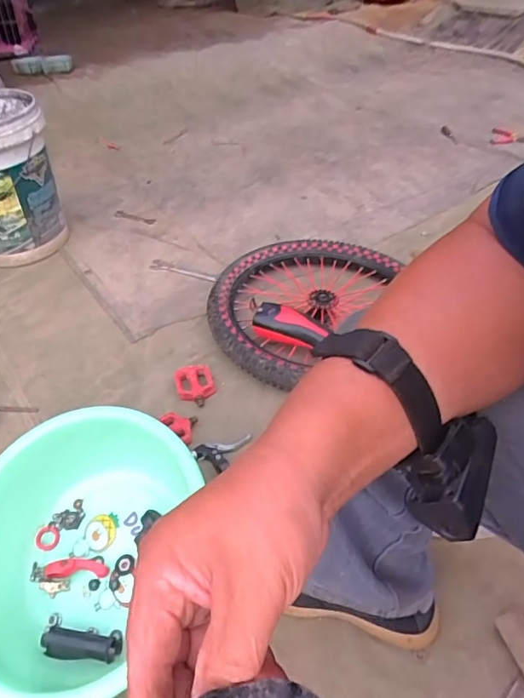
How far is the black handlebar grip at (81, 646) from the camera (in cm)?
65.0
